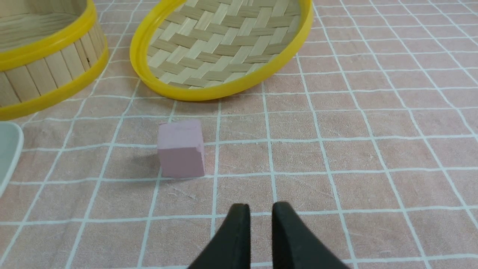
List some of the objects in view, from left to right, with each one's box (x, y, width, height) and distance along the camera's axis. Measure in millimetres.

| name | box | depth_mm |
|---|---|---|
| white plate | [0, 121, 24, 76] | 300 |
| yellow wooden basket | [0, 0, 108, 120] | 348 |
| yellow wooden basket | [130, 0, 183, 101] | 429 |
| pink cube | [158, 120, 47, 58] | 265 |

